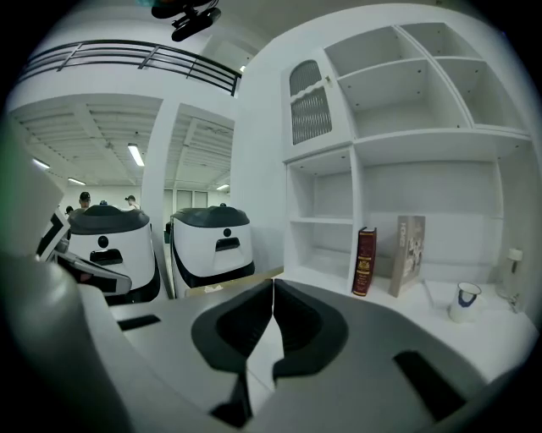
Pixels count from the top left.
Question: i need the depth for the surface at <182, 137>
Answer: 2.107 metres

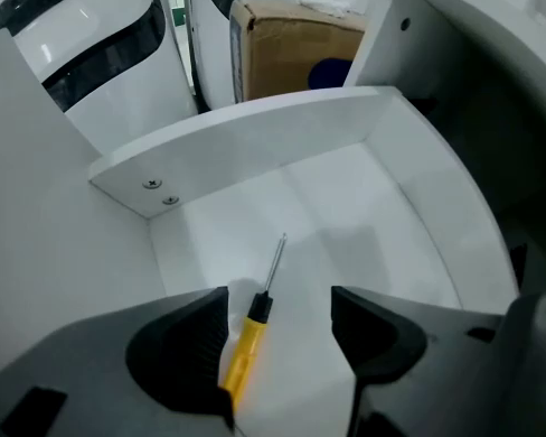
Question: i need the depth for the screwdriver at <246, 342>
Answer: 0.115 metres

